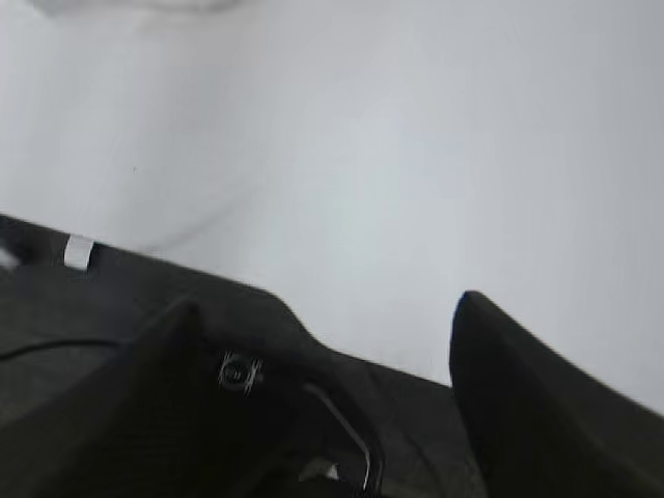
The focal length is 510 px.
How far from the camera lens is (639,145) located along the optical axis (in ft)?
1.051

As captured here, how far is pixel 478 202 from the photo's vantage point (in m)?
0.333

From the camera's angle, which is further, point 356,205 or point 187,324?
point 356,205

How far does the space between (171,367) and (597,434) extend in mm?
72

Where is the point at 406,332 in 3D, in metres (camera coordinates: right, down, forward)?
(0.046, 0.065, 0.325)

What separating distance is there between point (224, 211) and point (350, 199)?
0.313ft

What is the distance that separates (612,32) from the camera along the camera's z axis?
33.8 cm

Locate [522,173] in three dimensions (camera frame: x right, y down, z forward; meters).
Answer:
(0.122, -0.037, 0.331)

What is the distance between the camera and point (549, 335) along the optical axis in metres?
0.308

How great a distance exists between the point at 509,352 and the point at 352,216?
0.866 ft

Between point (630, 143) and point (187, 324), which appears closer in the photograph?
point (187, 324)

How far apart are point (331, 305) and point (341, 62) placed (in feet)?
0.591

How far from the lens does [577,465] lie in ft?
0.214

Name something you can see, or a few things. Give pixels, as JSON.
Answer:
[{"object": "cable", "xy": [342, 416]}]

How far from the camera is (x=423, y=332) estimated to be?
32.3 centimetres

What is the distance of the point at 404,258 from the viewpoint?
0.336 meters

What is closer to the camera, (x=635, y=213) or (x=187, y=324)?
(x=187, y=324)

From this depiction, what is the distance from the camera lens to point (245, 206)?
0.374 metres
